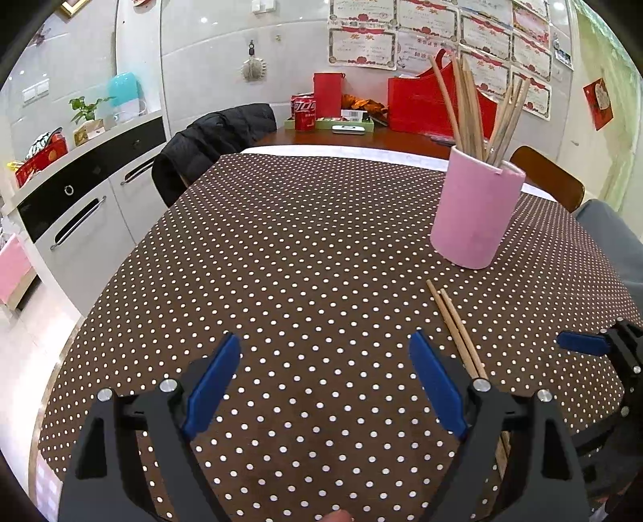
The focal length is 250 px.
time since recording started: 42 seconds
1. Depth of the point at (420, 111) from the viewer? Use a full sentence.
The depth of the point at (420, 111) is 68.1 cm.
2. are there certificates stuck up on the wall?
yes, there's a bunch of them on the back wall.
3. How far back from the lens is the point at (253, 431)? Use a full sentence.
In this image, the depth of the point at (253, 431) is roughly 12.1 cm.
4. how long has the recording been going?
42 seconds
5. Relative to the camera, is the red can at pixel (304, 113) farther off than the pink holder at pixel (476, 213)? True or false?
true
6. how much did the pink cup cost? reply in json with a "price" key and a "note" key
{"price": null, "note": "can't tell the price from the photo"}
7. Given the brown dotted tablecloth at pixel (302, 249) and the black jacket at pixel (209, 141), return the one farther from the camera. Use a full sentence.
For the brown dotted tablecloth at pixel (302, 249) versus the black jacket at pixel (209, 141), the deeper object is the black jacket.
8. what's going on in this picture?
a two-jawed gripper with blue pads is reaching over a round table with a polka-dot cover, where a pink cup holds some wooden chopsticks and a couple more lie on the table.
